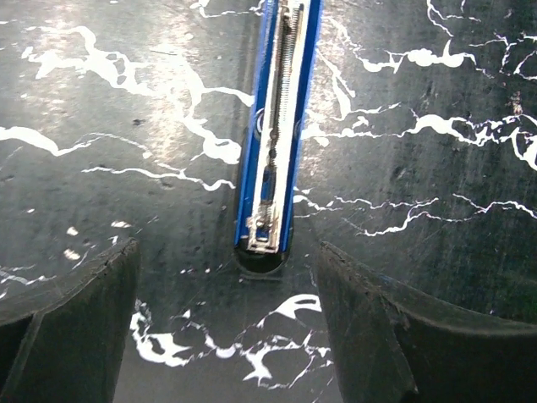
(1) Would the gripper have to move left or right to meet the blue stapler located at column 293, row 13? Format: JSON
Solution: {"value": "right"}
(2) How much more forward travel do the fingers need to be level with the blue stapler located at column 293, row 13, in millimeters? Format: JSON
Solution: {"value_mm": 98}
